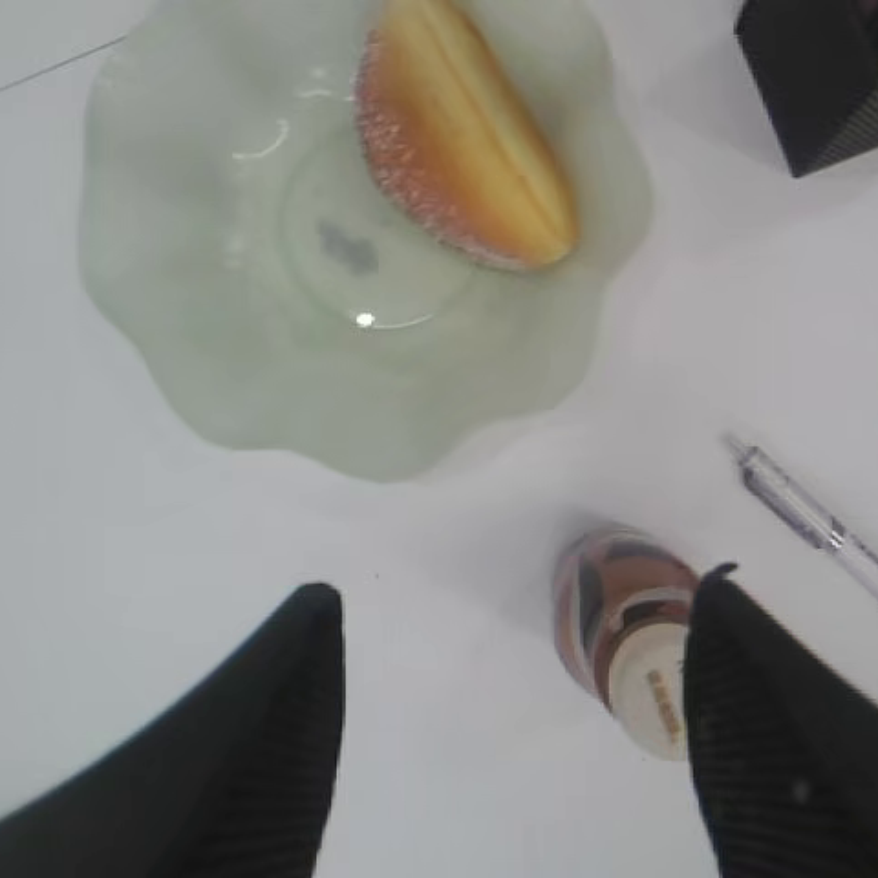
the coffee bottle near <633, 641> forward separation from the fingertips along the gripper's pointing direction (inches):
3.6
side shift to align with the coffee bottle near <633, 641> (inches; positive means right):
1.3
